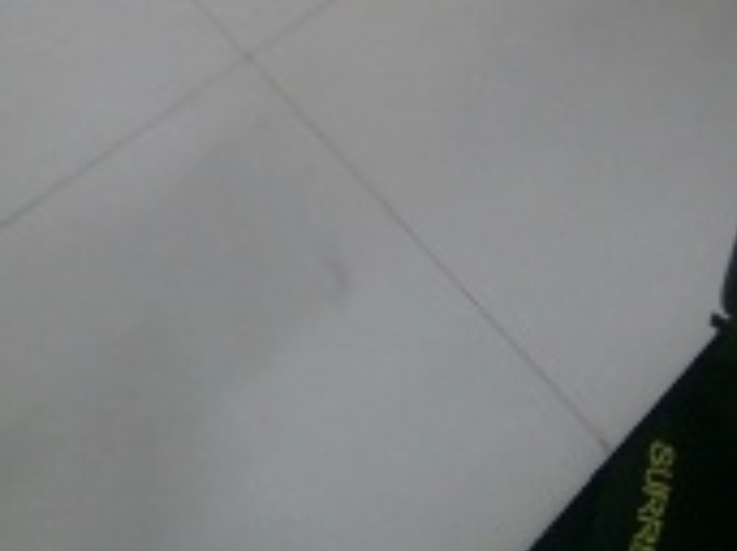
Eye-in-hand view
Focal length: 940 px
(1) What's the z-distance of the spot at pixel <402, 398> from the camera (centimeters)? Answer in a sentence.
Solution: The distance from the camera to the spot at pixel <402, 398> is 18 centimetres.
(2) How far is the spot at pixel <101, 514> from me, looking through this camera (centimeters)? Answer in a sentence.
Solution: Relative to the camera, the spot at pixel <101, 514> sits at a depth of 16 centimetres.
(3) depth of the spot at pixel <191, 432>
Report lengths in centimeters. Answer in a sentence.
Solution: Looking through the camera, the spot at pixel <191, 432> is about 17 centimetres away.
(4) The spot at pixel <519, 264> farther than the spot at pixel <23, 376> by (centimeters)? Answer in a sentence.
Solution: Relative to the spot at pixel <23, 376>, the spot at pixel <519, 264> is further back by 4 centimetres.
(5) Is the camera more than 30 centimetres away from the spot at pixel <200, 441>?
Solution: No
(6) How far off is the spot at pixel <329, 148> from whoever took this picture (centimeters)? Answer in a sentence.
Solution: The distance from the camera to the spot at pixel <329, 148> is 20 centimetres.
